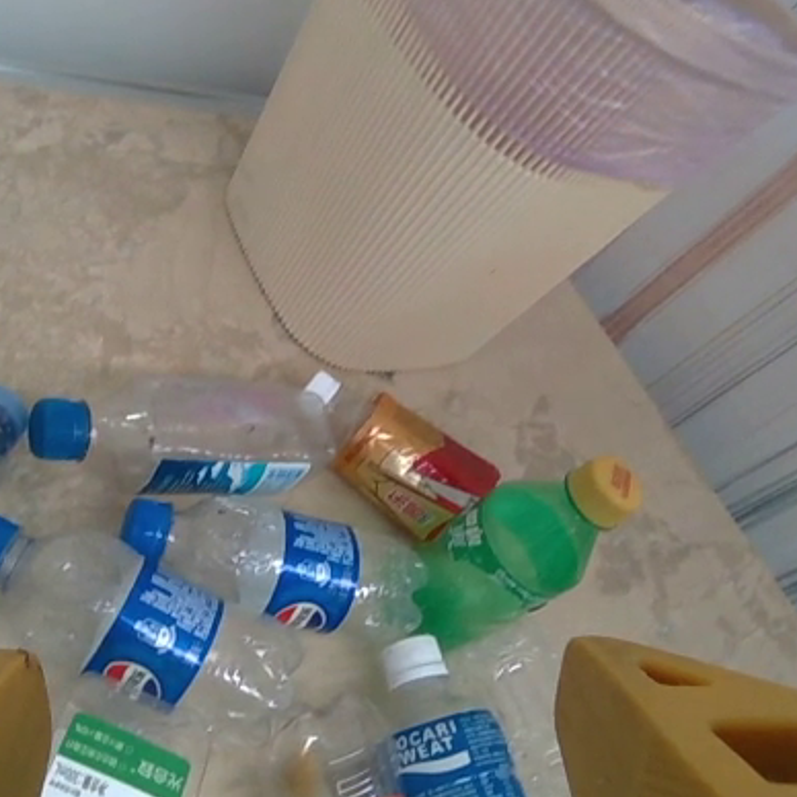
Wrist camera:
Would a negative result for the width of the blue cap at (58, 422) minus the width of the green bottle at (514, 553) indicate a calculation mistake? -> no
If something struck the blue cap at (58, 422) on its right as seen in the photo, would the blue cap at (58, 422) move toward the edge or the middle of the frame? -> the edge
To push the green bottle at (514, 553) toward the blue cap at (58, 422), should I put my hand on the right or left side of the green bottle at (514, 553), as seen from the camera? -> right
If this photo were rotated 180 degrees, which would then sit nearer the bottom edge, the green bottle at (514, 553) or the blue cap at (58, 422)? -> the blue cap
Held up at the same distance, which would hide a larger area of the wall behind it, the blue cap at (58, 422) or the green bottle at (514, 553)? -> the green bottle
